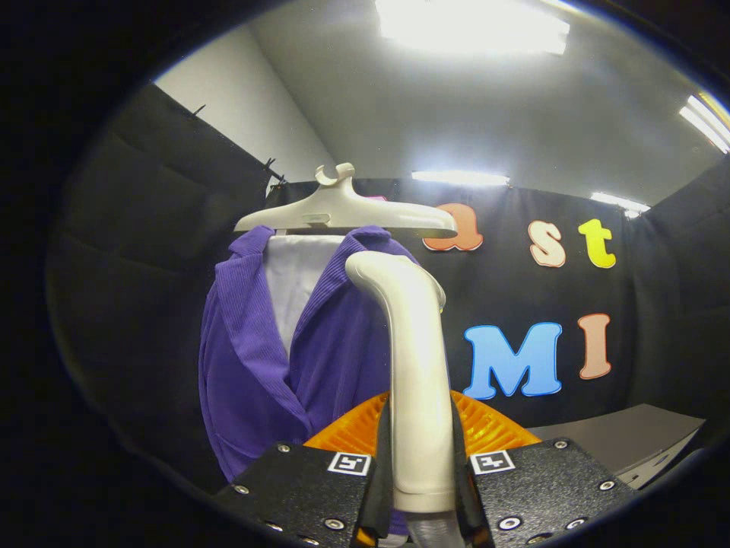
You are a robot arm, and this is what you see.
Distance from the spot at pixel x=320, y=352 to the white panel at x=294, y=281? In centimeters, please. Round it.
12 cm
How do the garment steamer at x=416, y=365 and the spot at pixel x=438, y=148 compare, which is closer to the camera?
It looks like the garment steamer at x=416, y=365 is nearer.
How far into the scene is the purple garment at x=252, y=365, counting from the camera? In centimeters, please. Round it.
It's roughly 26 cm from the lens.
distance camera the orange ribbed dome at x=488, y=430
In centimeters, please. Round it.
I'd estimate 8 cm.
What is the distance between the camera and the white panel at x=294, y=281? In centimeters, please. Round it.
Around 34 cm.
